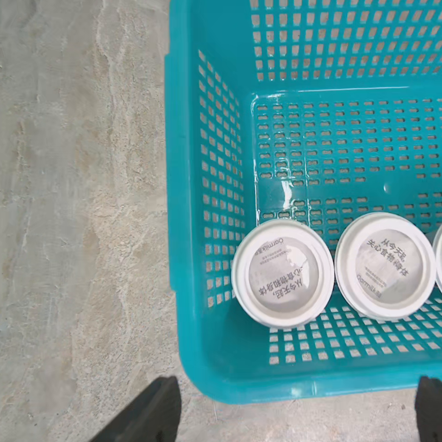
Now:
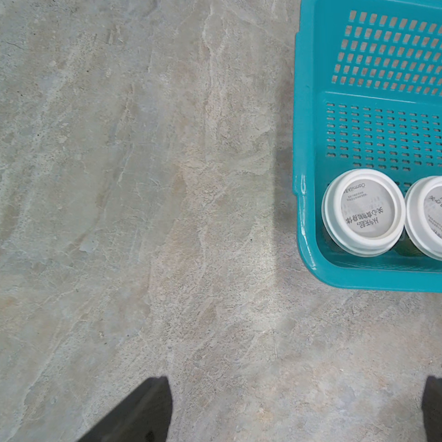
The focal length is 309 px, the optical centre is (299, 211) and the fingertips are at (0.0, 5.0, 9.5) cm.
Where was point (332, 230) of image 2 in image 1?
[243, 305]
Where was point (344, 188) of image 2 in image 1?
[255, 250]
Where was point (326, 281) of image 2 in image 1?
[218, 400]
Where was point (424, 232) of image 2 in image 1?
[356, 297]
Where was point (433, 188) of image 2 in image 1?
[370, 234]
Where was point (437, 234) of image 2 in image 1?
[373, 296]
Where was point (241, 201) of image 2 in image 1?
[164, 248]
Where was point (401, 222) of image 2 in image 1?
[326, 286]
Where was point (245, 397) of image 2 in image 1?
out of view
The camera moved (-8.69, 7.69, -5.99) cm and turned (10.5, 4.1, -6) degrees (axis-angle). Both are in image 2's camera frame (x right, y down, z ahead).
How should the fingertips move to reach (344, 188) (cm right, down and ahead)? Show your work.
Same point in image 1: (255, 250)
Lens distortion: small
With the camera's turn undone = (255, 250) rotated by (-10.5, -4.1, 6) degrees = (223, 304)
Disparity in x = 223 − 344 = -121 px
Pixels from centre = 223 − 299 = -76 px
Depth = (focal length × move right − pixels from centre × move ahead) / disparity = (309 × (-8.69) − (-76) × (-5.99)) / (-121) = (-2685.21 − 455.24) / (-121) = -3140.45 / (-121) = 26.0 cm
Right of the camera = (x − centre x) × depth / focal length = (344 − 299) × 26.0 / 309 = 3.8 cm
Down from the camera = (y − centre y) × depth / focal length = (188 − 211) × 26.0 / 309 = -1.9 cm
From the fingertips = (right, down, depth) − fingertips = (3.8, -1.9, 26.0) − (0.0, 5.0, 9.5) = (3.8, -6.9, 16.5) cm
Would the fingertips close on that exact spot? no
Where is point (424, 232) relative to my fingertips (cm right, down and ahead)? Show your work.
Same point in image 1: (356, 297)
Lens distortion: small
With the camera's turn undone = (356, 297) rotated by (-10.5, -4.1, 6) degrees = (324, 366)
Disparity in y = 366 − 232 = 134 px
Pixels from centre = 366 − 211 = 155 px
Depth = (focal length × move down − pixels from centre × move ahead) / disparity = (309 × 7.69 − 155 × (-5.99)) / 134 = (2376.21 − (-928.45)) / 134 = 3304.66 / 134 = 24.7 cm
Right of the camera ≈ 10.0 cm
Down from the camera ≈ 1.5 cm
From the fingertips = (right, down, depth) − fingertips = (10.0, 1.5, 24.7) − (0.0, 5.0, 9.5) = (10.0, -3.5, 15.2) cm
Would the fingertips close on that exact spot? no
